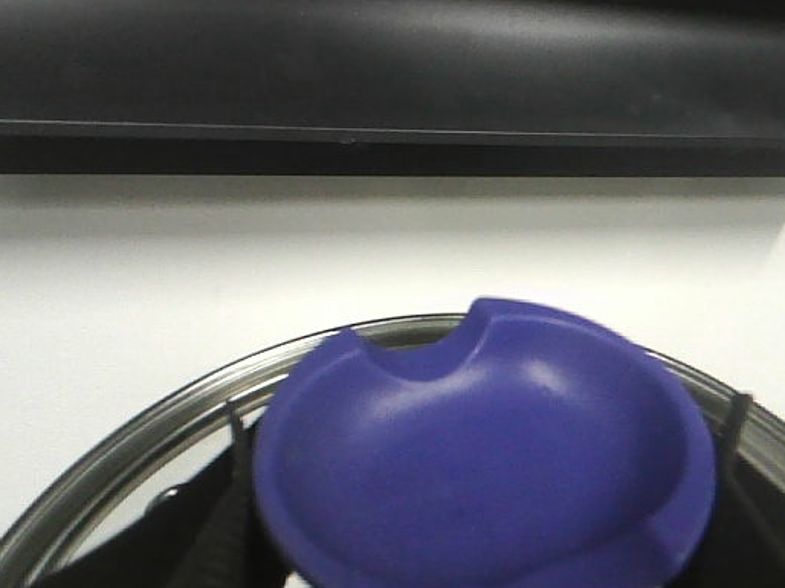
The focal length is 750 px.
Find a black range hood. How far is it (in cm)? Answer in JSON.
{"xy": [323, 43], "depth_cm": 36.5}
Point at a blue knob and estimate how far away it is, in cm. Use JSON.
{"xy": [503, 481], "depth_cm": 9.7}
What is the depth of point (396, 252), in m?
0.438
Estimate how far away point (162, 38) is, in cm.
34.3
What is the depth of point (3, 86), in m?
0.317
